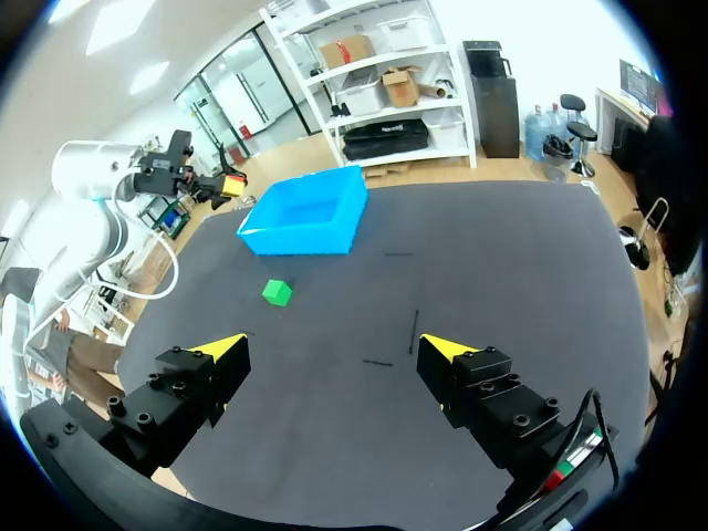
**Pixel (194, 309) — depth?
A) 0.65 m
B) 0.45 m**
B)

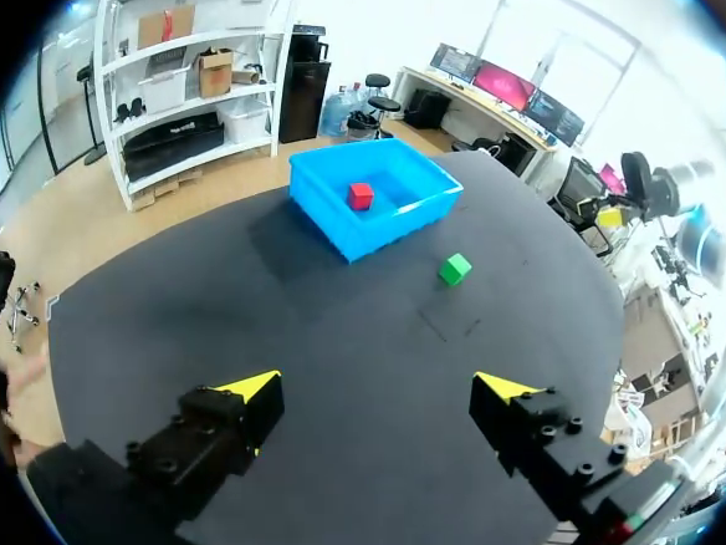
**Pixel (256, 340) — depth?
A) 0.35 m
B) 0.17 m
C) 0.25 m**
C)

